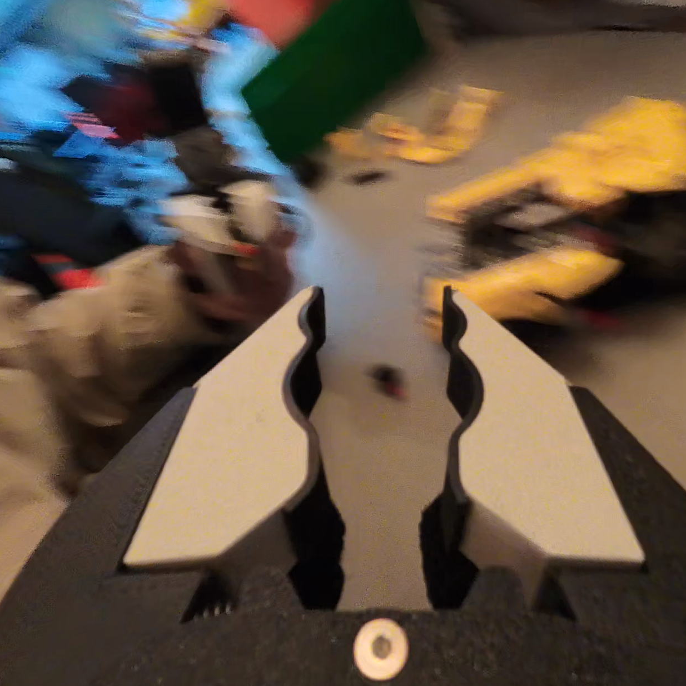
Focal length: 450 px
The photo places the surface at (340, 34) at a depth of 0.562 meters.
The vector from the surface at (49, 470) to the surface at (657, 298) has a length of 0.467 meters.
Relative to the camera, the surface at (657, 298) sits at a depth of 0.226 meters.
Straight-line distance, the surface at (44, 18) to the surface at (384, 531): 6.667 meters.
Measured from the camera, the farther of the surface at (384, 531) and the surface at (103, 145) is the surface at (103, 145).
